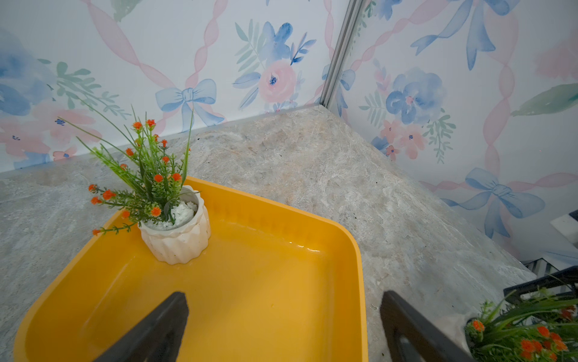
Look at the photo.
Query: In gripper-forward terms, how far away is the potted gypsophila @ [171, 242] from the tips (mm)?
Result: 147 millimetres ahead.
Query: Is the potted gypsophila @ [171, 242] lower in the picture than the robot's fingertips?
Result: No.
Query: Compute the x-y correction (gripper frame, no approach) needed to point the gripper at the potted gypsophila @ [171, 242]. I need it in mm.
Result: Shift 152 millimetres to the left and 99 millimetres down.
